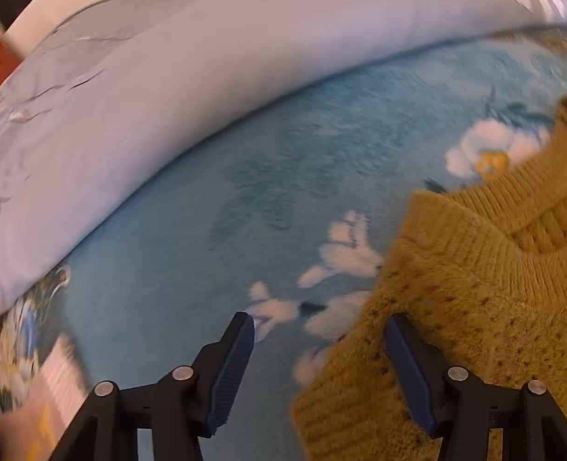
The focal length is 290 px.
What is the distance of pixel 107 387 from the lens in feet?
0.219

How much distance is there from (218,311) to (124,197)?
12.7 cm

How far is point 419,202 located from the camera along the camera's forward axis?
0.121m

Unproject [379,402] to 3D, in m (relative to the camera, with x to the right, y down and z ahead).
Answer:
(0.036, 0.067, 0.093)

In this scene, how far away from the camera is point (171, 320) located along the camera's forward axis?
151 mm

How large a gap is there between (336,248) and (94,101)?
11.59 inches

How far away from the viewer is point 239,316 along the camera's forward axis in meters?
0.108

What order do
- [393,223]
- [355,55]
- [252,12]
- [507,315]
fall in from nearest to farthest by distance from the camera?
[507,315]
[393,223]
[355,55]
[252,12]

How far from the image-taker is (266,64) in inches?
6.74

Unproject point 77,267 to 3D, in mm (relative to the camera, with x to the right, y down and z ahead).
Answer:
(-185, 29, 205)

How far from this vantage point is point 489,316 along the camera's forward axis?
86mm

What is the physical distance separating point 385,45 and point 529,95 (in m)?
0.116

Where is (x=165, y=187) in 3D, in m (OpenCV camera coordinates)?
(-0.090, -0.033, 0.202)

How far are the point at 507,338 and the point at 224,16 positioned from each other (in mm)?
325

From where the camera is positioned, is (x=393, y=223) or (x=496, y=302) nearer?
(x=496, y=302)

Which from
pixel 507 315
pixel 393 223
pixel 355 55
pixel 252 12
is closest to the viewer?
pixel 507 315

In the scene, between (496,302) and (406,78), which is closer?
(496,302)

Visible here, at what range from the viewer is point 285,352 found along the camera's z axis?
0.125 metres

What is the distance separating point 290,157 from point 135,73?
0.637ft

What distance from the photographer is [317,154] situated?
0.168 metres

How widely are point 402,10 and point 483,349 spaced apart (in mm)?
228

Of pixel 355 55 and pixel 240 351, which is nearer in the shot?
pixel 240 351

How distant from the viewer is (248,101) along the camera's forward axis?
18.2 centimetres
